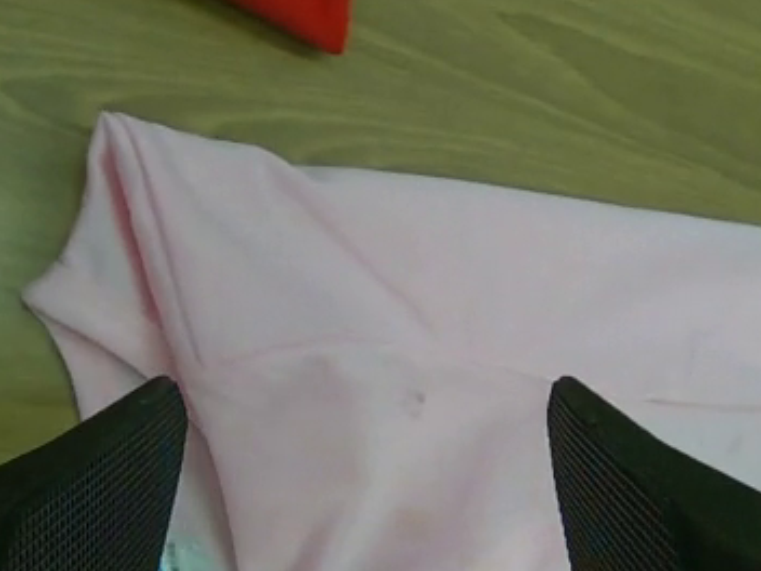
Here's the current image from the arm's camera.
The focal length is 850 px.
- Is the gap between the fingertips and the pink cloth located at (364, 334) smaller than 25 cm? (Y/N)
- Y
